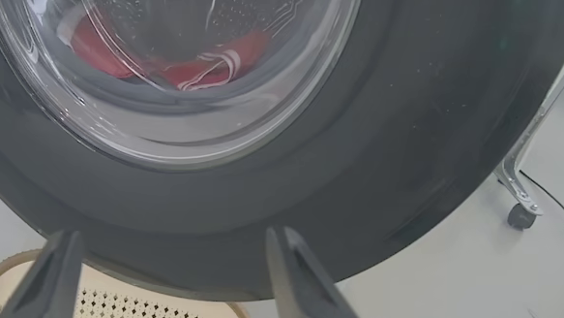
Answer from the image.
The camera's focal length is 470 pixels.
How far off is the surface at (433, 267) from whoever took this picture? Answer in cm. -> It's about 97.1 cm away.
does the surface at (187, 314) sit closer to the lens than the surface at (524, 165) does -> yep
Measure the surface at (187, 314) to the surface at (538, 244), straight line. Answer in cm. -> It comes to 93.7 cm.
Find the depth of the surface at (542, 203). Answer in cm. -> Around 137.7 cm.
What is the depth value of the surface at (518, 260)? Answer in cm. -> Roughly 110.0 cm.
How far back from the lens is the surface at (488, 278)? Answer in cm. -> 100.3 cm, roughly.
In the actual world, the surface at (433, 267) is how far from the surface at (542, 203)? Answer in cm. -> That's roughly 55.8 cm.
